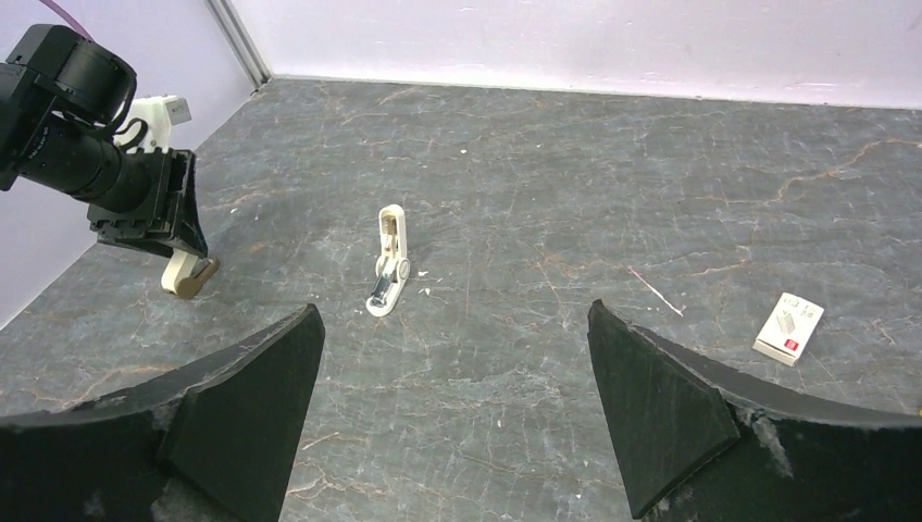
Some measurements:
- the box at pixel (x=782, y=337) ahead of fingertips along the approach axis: 10.4cm
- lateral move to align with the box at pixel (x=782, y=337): right 25.6cm
